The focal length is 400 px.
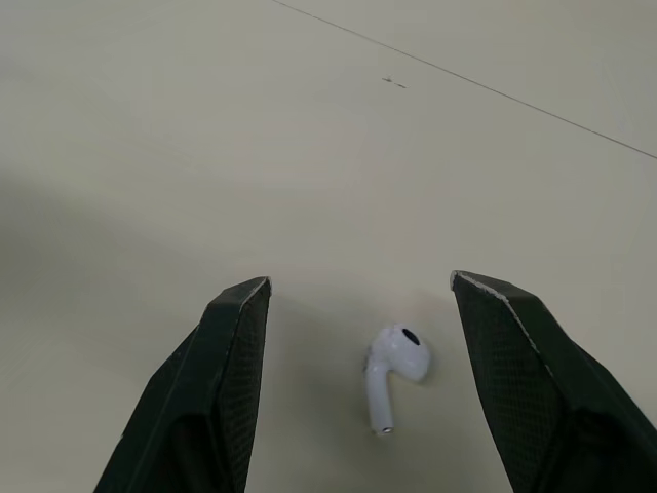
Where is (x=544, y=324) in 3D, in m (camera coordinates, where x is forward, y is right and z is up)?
(0.068, 0.037, -0.013)

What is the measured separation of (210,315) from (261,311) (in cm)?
3.1

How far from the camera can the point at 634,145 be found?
18.8cm

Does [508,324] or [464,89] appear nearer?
[508,324]

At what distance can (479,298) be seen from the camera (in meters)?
0.086

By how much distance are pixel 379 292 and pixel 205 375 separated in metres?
0.075

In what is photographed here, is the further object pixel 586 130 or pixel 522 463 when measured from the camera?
pixel 586 130

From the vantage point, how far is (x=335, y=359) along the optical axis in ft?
0.383

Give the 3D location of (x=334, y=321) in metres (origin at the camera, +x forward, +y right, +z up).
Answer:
(0.123, 0.001, -0.023)

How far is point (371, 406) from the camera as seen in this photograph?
0.359ft

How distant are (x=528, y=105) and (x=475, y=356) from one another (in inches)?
6.08

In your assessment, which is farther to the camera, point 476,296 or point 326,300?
point 326,300

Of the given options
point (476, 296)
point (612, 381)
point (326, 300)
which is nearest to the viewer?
point (612, 381)

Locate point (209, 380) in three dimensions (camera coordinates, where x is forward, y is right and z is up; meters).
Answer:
(0.062, -0.019, -0.020)

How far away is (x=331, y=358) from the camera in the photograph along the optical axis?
0.382ft

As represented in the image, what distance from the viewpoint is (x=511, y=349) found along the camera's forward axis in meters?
0.071

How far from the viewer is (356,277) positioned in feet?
0.429

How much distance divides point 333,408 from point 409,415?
21 mm

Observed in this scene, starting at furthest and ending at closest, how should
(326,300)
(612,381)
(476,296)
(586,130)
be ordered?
(586,130)
(326,300)
(476,296)
(612,381)

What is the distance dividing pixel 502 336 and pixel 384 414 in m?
0.047

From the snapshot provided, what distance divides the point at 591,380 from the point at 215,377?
0.058 m

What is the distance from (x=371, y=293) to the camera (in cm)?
12.8

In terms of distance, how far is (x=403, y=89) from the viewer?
0.615 ft
